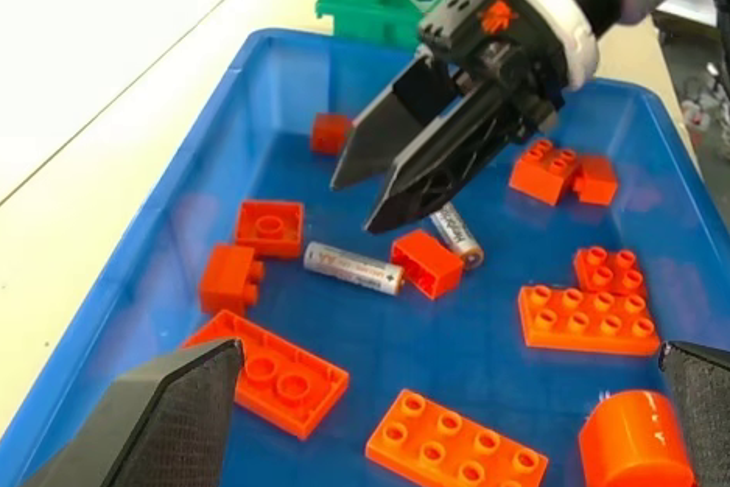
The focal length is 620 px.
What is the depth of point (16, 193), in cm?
31.5
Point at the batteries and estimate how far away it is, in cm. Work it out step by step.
Pixel: (355, 266)
Endpoints: (303, 253), (401, 282)
Apparent size = √((401 - 303)² + (282 - 253)²) = 102 px
Real size ≈ 4.5 cm
Distance from the camera = focal length · real size / apparent size = 620 · 4.5 / 102 = 27.4 cm
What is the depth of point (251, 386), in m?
0.23
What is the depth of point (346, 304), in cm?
26.9
